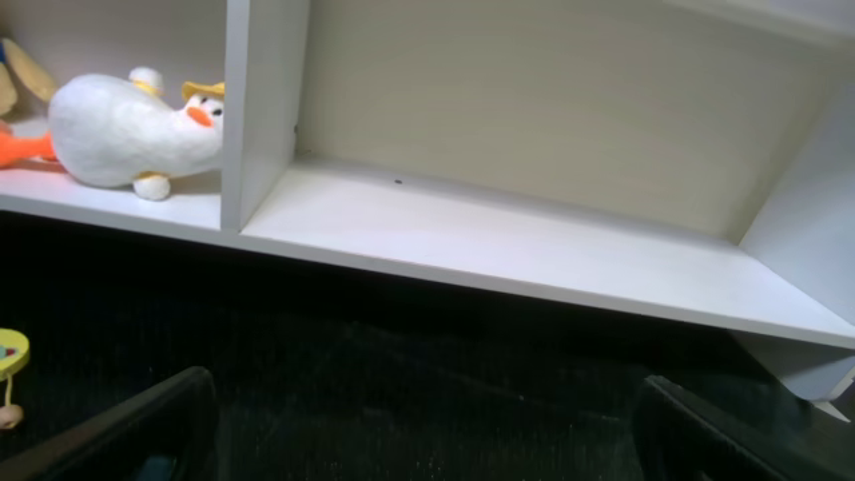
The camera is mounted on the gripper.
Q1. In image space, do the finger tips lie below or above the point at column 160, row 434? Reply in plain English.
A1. In the camera image, the finger tips are above the point at column 160, row 434.

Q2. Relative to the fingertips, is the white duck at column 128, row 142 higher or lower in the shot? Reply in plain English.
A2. The white duck at column 128, row 142 is higher in the shot.

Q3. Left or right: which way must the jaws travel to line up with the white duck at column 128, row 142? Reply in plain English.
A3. Confirmed: left.

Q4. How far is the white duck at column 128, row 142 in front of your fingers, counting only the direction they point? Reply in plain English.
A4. Something like 20.4 cm.

